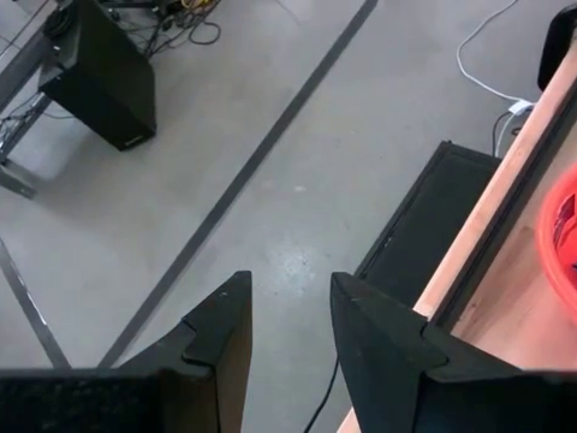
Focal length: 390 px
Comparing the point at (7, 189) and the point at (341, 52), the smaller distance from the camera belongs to the point at (341, 52).
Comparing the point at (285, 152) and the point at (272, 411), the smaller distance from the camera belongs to the point at (272, 411).
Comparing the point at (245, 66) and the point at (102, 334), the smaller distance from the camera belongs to the point at (102, 334).
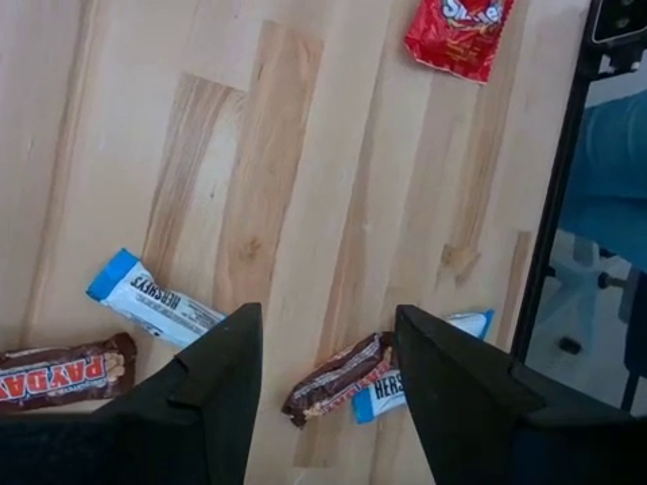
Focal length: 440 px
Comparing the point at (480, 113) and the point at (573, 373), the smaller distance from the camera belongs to the point at (480, 113).
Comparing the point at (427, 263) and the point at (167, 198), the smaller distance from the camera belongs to the point at (167, 198).
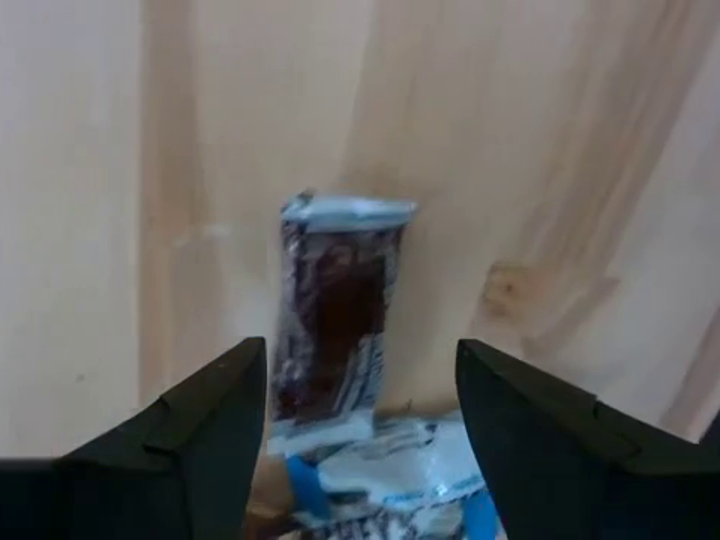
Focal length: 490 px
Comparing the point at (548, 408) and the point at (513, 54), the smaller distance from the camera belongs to the point at (548, 408).
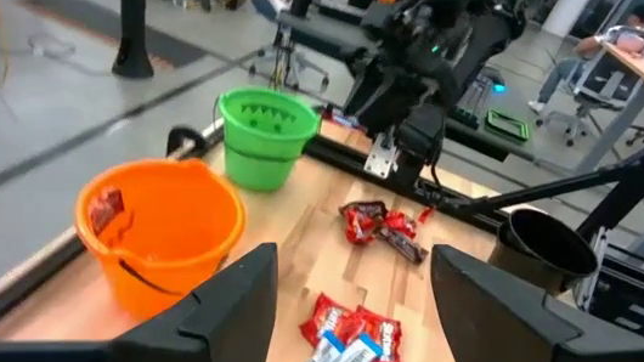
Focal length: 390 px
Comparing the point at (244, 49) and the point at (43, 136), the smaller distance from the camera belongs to the point at (43, 136).
